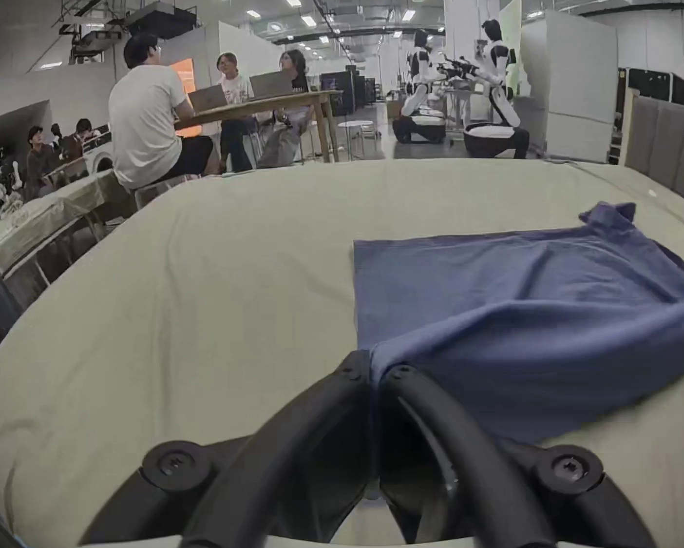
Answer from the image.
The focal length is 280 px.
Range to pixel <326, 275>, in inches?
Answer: 15.6
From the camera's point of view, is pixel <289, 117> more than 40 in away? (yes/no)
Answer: yes
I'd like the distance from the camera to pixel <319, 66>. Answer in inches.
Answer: 244.3
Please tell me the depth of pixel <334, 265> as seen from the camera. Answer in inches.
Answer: 16.3
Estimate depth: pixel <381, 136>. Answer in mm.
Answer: 3767
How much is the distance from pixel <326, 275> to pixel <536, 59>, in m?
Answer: 3.585
